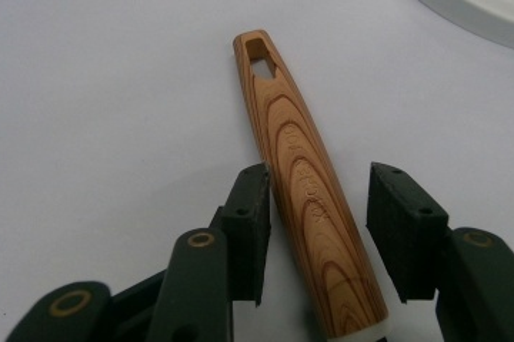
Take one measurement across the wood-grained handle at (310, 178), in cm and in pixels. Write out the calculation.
Actual size ≈ 2.1 cm
Endpoints: (274, 192), (333, 170)
Size in pixels = √((333 − 274)² + (192 − 170)²) = 63 px
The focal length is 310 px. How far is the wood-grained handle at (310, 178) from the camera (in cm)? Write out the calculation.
Depth = focal length × actual size / size in pixels = 310 × 2.1 / 63 = 10.3 cm
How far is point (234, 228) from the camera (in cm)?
6.9
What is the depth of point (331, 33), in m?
0.143
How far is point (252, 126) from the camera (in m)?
0.120
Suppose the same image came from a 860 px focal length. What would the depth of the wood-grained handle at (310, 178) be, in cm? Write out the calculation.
Depth = focal length × actual size / size in pixels = 860 × 2.1 / 63 = 28.7 cm
